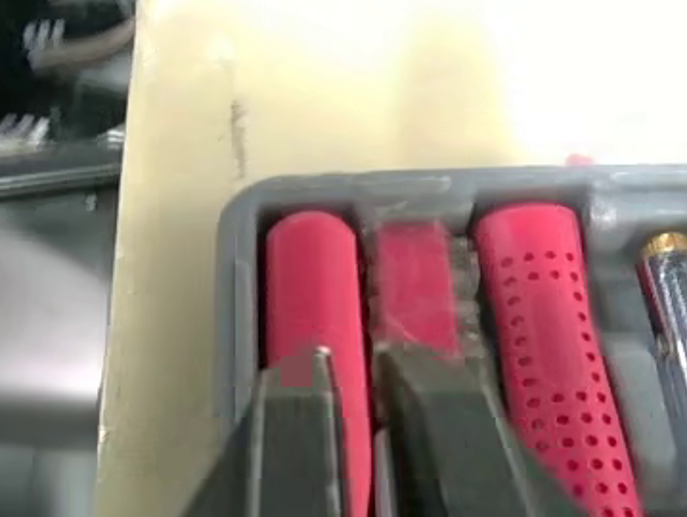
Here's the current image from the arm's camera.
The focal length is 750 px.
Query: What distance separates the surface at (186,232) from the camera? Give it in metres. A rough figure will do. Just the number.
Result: 0.18
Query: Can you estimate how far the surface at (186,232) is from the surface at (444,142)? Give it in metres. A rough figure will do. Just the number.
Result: 0.07
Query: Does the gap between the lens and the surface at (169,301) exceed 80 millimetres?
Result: Yes
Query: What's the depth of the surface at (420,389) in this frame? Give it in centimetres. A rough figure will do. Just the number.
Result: 8
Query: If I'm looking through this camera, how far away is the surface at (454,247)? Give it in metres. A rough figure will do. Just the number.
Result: 0.17
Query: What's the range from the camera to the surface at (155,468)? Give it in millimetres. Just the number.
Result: 155
